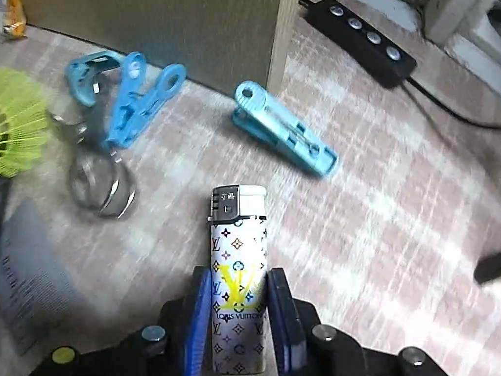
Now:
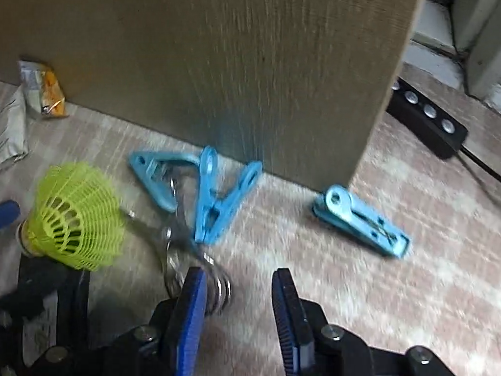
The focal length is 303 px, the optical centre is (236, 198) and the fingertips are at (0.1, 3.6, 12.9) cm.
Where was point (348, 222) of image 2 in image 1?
[262, 124]
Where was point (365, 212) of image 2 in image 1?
[281, 113]
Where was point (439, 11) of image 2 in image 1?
out of view
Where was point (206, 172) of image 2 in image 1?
[129, 75]
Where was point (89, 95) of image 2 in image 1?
[46, 15]
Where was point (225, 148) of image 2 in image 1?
[155, 58]
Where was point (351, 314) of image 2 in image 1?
[264, 238]
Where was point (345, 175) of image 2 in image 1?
[260, 72]
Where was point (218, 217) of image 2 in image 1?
[131, 116]
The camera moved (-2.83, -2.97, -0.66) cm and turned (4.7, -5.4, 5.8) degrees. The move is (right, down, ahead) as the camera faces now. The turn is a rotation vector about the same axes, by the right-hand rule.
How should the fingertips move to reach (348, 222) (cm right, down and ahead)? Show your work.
Same point in image 1: (262, 124)
Lens distortion: small
Corrected for the turn = (262, 124) rotated by (-4.7, 5.4, -5.8) degrees = (284, 146)
Disparity in y = 146 − 222 = -76 px
Pixels from centre = 146 − 198 = -52 px
Depth = (focal length × move down − pixels from centre × move ahead) / disparity = (303 × (-2.97) − (-52) × (-0.66)) / (-76) = (-899.91 − 34.32) / (-76) = -934.23 / (-76) = 12.3 cm
Right of the camera ≈ 4.8 cm
Down from the camera ≈ 1.1 cm
Offset = (right, down, depth) − fingertips = (4.8, 1.1, 12.3) − (0.1, 3.6, 12.9) = (4.7, -2.5, -0.6) cm
Between the fingers? no
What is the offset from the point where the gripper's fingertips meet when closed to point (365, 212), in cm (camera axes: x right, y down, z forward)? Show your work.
Same point in image 1: (281, 113)
Lens distortion: small
Corrected for the turn = (281, 113) rotated by (-4.7, 5.4, -5.8) degrees = (302, 133)
Disparity in y = 133 − 212 = -79 px
Pixels from centre = 133 − 198 = -65 px
Depth = (focal length × move down − pixels from centre × move ahead) / disparity = (303 × (-2.97) − (-65) × (-0.66)) / (-79) = (-899.91 − 42.9) / (-79) = -942.81 / (-79) = 11.9 cm
Right of the camera ≈ 5.4 cm
Down from the camera ≈ 0.6 cm
Offset = (right, down, depth) − fingertips = (5.4, 0.6, 11.9) − (0.1, 3.6, 12.9) = (5.3, -3.0, -1.0) cm
Between the fingers? no
